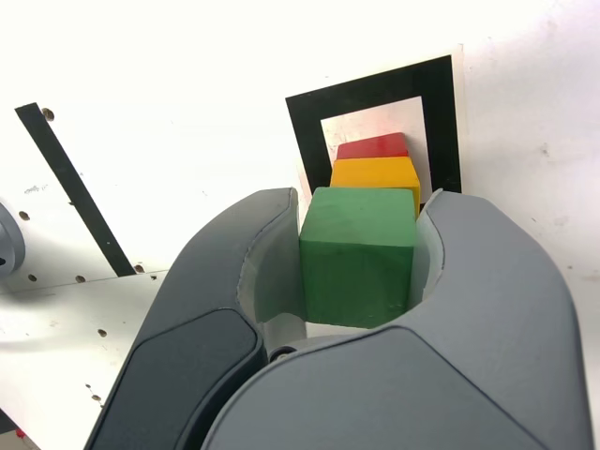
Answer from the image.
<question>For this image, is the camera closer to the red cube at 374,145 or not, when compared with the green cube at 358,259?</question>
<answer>no</answer>
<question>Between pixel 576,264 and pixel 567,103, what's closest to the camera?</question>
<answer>pixel 567,103</answer>
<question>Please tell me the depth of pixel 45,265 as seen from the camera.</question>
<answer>33.0 cm</answer>
